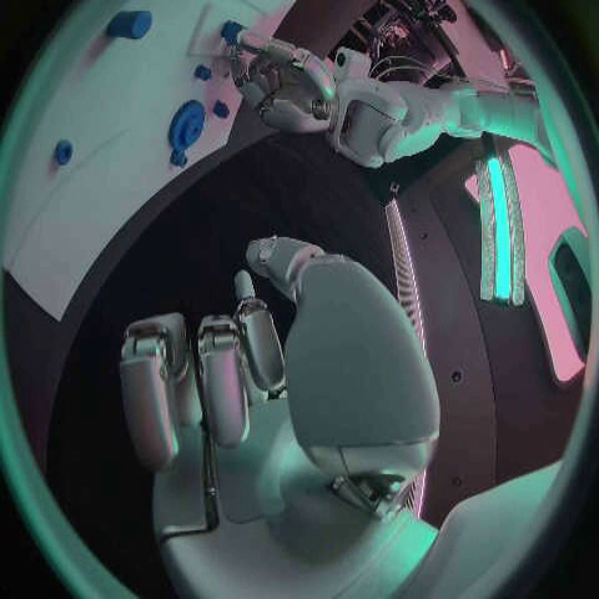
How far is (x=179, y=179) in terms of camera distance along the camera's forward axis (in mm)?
239

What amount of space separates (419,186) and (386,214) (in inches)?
25.91

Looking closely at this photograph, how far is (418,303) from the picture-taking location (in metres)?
1.373

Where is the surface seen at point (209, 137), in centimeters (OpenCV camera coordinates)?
(-15.7, -23.7, 22.9)

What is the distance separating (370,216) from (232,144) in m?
1.861

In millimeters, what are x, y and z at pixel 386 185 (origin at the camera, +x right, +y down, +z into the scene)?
(1505, -1521, 2309)

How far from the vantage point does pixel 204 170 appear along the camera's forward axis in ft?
1.006

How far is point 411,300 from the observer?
145.5 centimetres

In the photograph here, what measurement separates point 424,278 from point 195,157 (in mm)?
1899

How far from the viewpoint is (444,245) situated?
1316 mm

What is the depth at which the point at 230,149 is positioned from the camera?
1.161ft

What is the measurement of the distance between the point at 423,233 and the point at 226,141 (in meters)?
2.162

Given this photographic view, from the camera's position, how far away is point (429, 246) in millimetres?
1478

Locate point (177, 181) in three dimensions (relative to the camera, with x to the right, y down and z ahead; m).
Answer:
(-0.219, -0.177, 0.240)

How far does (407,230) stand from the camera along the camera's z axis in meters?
1.850

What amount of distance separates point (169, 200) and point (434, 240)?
218.3 centimetres

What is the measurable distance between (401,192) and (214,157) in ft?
9.705

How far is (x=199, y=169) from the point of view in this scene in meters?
0.284
